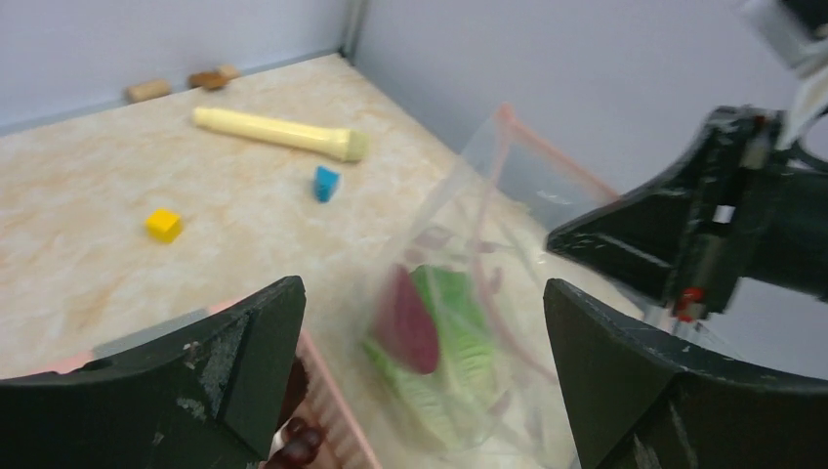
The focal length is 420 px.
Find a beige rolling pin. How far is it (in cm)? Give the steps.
Location: (340, 144)
Edge pixels: (193, 119), (367, 148)
Span in the image = √((367 − 193)² + (148 − 119)²) = 176 px
Actual span ≈ 23.5 cm
Depth = focal length × actual span / span in the image = 420 × 23.5 / 176 = 56.1 cm
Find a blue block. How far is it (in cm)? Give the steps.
Location: (326, 181)
Edge pixels: (322, 201), (328, 169)
Span in the image = √((328 − 322)² + (201 − 169)²) = 33 px
Actual span ≈ 4.4 cm
Depth = focal length × actual span / span in the image = 420 × 4.4 / 33 = 56.0 cm
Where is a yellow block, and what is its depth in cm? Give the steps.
Location: (165, 220)
Edge pixels: (157, 239), (171, 211)
Span in the image = √((171 − 157)² + (239 − 211)²) = 31 px
Actual span ≈ 3.3 cm
Depth = focal length × actual span / span in the image = 420 × 3.3 / 31 = 44.7 cm
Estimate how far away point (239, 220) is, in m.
0.51
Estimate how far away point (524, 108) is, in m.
0.68
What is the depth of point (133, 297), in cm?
41.5
